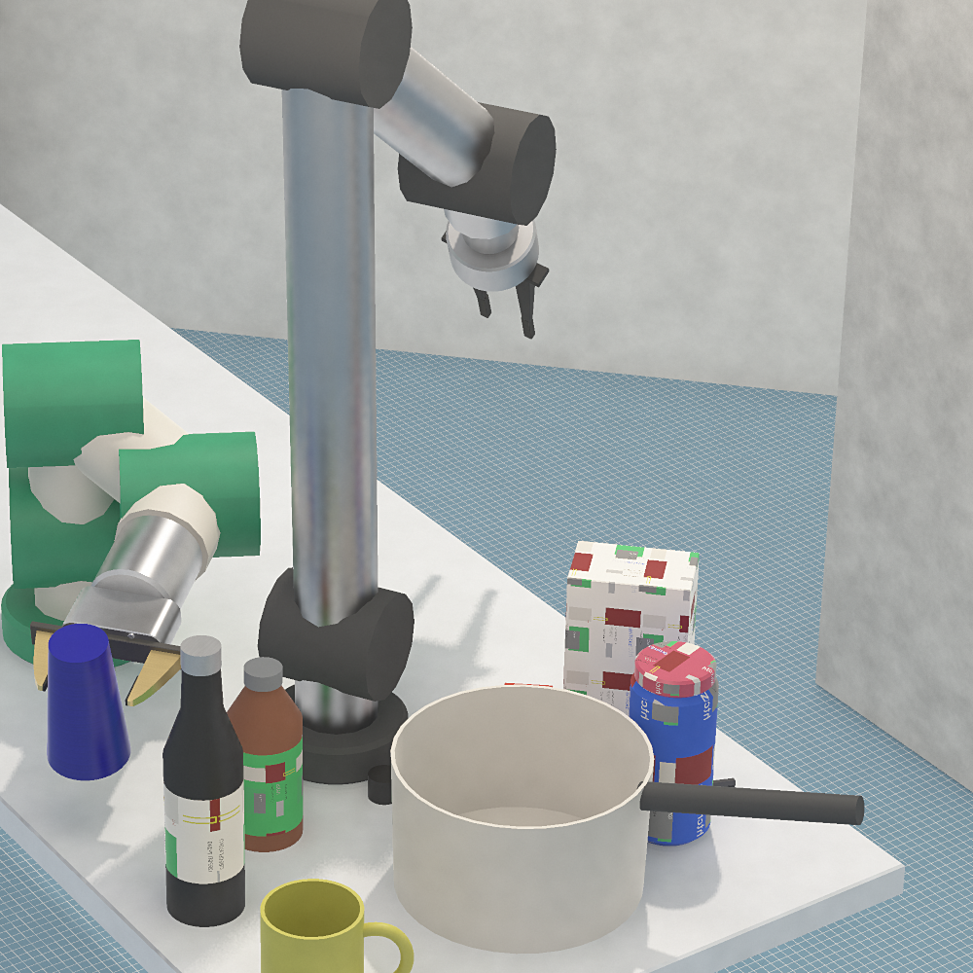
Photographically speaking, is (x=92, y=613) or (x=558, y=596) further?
(x=558, y=596)

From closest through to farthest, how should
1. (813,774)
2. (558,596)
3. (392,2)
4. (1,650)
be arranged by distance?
(392,2) < (1,650) < (813,774) < (558,596)

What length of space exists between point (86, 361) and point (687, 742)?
585 millimetres

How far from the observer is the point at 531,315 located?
3067mm

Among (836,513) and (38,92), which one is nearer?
(836,513)

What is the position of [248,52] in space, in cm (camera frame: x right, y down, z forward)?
(-17.2, -31.5, 262.9)

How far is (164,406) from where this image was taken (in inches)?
137.16

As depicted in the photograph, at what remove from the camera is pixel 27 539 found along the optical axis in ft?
9.87

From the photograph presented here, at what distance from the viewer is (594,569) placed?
289.2 centimetres

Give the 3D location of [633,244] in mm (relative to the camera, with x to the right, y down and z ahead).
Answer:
(206, -338, 5067)

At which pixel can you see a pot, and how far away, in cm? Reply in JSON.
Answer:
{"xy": [542, 782], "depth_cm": 287.5}

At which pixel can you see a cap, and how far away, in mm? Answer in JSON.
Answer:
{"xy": [379, 784], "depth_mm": 2884}

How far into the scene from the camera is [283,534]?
10.731 feet

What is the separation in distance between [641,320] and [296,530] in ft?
7.62

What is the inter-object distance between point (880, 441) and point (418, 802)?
161.6 cm

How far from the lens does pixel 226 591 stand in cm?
318.1

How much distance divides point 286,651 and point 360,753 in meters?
0.10

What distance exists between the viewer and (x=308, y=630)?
2.87 metres

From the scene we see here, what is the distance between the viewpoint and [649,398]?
5.10m
